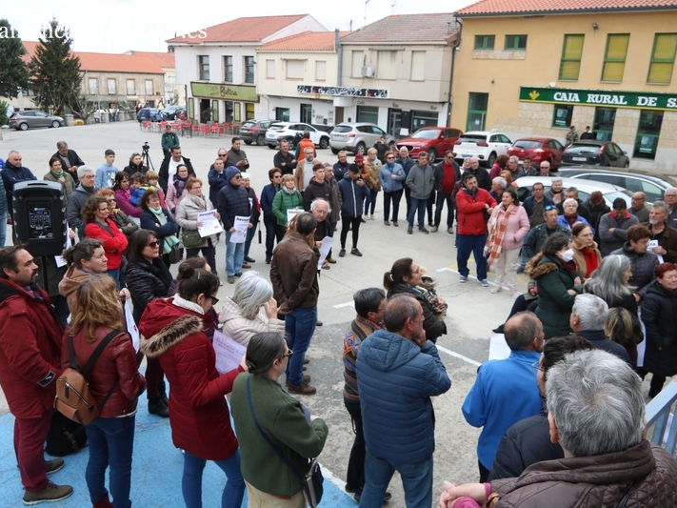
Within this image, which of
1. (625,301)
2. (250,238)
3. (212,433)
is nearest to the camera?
(212,433)

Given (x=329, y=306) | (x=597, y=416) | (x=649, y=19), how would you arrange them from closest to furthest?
(x=597, y=416)
(x=329, y=306)
(x=649, y=19)

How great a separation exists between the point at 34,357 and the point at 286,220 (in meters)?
5.29

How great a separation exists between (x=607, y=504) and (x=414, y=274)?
2.81 m

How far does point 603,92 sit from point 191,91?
103 feet

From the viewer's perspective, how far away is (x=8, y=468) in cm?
410

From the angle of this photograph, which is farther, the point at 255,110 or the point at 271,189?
the point at 255,110

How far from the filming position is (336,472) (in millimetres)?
4239

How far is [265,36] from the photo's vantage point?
39339 millimetres

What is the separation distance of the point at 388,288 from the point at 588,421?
279cm

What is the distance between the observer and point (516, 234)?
317 inches

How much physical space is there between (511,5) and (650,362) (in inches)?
1119

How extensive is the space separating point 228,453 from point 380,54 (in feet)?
107

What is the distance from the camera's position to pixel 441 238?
1169cm

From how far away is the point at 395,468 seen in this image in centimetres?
325

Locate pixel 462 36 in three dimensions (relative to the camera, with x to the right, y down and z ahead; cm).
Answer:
(692, -1212, 2960)

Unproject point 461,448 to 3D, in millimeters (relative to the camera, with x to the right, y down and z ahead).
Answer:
(1054, 1666, 4546)

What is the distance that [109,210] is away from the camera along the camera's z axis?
600 cm

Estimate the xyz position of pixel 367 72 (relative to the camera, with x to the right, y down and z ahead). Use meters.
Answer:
(1.80, -11.35, 33.38)

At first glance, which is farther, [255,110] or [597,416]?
[255,110]

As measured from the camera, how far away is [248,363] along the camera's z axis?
8.81 feet

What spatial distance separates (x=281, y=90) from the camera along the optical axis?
1500 inches

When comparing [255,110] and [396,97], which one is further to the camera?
[255,110]
